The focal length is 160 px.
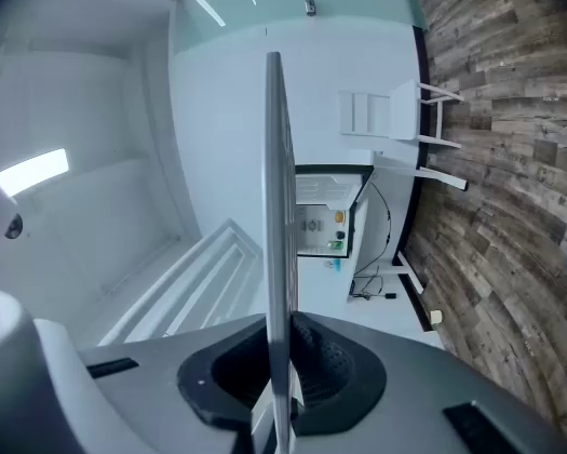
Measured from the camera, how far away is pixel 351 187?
0.832 meters

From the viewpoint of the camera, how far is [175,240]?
220.5 centimetres

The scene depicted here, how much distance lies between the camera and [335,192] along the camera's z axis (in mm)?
913

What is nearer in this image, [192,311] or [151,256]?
[192,311]

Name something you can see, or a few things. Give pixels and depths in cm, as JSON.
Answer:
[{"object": "fridge", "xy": [324, 223], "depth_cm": 133.3}, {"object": "shelf", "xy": [277, 218], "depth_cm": 7.6}]

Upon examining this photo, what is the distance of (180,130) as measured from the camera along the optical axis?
4.763 feet

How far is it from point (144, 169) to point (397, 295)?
3.185 metres

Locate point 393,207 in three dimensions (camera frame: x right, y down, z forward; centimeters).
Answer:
(104.7, -19.7, 136.9)

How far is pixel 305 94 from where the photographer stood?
114.2 cm

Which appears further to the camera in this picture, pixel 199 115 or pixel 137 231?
pixel 137 231

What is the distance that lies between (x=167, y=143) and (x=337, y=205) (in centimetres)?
194.5

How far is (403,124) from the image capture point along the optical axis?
872 millimetres

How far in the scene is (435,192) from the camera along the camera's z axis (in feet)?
3.437

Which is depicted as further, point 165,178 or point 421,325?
point 165,178

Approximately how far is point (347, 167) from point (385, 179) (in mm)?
866

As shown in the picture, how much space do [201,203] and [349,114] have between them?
5.835 feet

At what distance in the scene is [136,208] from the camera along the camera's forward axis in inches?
64.55

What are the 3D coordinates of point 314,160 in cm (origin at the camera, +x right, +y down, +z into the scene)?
(27.2, -58.3, 135.6)
